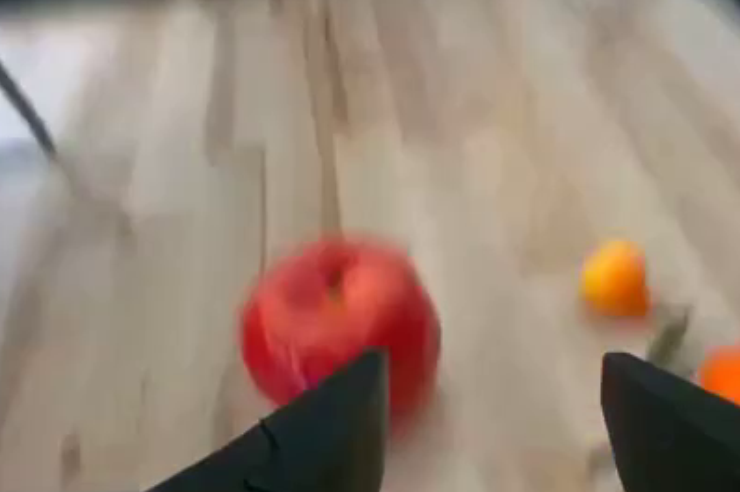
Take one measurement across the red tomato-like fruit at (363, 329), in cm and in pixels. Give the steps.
Actual size ≈ 7.6 cm
Edge pixels: (243, 310), (440, 341)
Apparent size = √((440 − 243)² + (341 − 310)²) = 199 px
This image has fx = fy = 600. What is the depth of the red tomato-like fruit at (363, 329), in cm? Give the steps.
Depth = focal length × actual size ÷ apparent size = 600 × 7.6 ÷ 199 = 22.9 cm
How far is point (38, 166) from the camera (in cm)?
40.1
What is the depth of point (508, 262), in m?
0.32
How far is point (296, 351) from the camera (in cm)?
21.1
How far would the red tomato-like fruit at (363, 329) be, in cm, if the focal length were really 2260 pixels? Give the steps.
Depth = focal length × actual size ÷ apparent size = 2260 × 7.6 ÷ 199 = 86.3 cm
